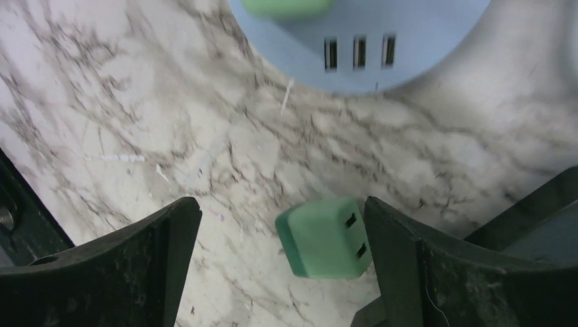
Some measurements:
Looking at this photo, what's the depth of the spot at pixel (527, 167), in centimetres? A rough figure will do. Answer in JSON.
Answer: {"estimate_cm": 14}
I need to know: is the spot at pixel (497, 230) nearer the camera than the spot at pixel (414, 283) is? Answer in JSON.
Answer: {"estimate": false}
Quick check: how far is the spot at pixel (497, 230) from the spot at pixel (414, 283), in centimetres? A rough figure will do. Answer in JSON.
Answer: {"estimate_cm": 8}
